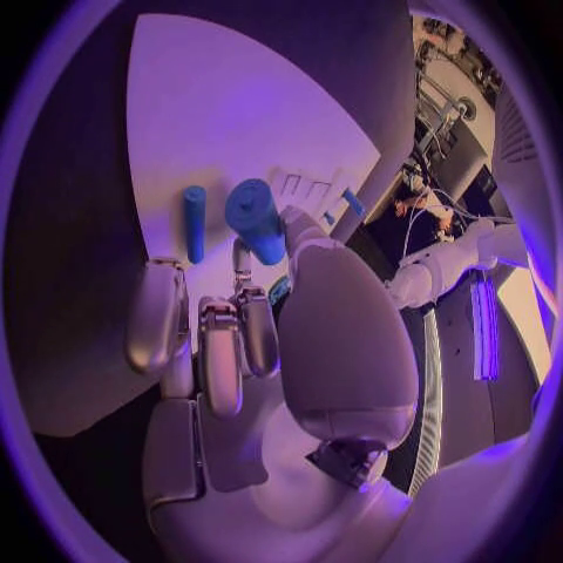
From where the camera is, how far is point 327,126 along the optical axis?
119mm

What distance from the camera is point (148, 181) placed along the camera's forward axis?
62mm

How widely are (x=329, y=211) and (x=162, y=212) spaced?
9.90 inches

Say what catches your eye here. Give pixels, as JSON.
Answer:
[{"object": "short blue peg", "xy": [257, 219]}]

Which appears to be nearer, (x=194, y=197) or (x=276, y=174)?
(x=194, y=197)

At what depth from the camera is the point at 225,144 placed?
0.267 feet

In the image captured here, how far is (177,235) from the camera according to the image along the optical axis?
0.10 metres

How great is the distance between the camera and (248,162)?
10.2cm

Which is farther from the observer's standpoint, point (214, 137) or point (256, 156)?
point (256, 156)

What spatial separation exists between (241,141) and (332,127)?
3.94 inches

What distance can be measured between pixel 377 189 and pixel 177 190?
0.55 m

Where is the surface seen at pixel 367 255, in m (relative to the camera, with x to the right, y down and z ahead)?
(1.393, -0.313, 2.174)

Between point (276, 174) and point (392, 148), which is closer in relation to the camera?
point (276, 174)

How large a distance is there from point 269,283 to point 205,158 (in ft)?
0.83

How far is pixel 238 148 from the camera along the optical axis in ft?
0.29

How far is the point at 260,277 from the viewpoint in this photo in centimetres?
26.6

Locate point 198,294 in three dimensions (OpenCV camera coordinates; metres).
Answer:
(-0.091, 0.013, 0.170)

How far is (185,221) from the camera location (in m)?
0.09
